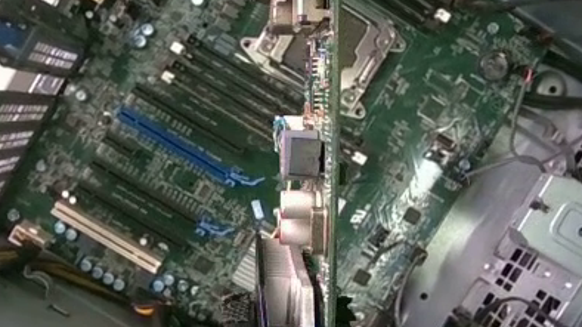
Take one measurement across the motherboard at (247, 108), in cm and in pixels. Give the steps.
Real size ≈ 29.9 cm
Endpoints: (81, 17), (442, 215)
Size in the image = sqrt((442 - 81)^2 + (215 - 17)^2) = 412 px
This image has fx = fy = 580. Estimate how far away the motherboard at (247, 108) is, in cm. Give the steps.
Depth = focal length * real size / size in the image = 580 * 29.9 / 412 = 42.1 cm
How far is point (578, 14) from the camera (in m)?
0.368
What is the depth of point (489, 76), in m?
0.422
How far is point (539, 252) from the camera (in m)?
0.355
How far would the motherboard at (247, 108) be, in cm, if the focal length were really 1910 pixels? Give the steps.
Depth = focal length * real size / size in the image = 1910 * 29.9 / 412 = 138.6 cm
